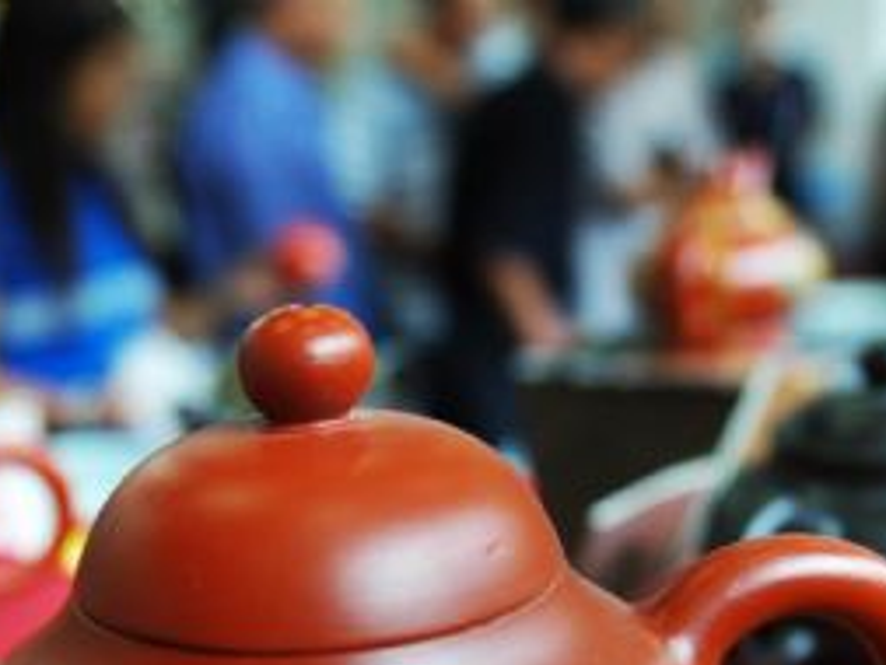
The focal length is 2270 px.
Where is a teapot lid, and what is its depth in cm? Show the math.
Location: (316, 516)
Edges: (92, 533), (537, 502)
Span in pixels = √((537 − 92)² + (533 − 502)²) = 446 px
Physical span ≈ 6.2 cm
Distance = focal length × physical span ÷ span in pixels = 2270 × 6.2 ÷ 446 = 31.6 cm
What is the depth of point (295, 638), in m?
0.31
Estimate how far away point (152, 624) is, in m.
0.32
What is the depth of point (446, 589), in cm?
31.5
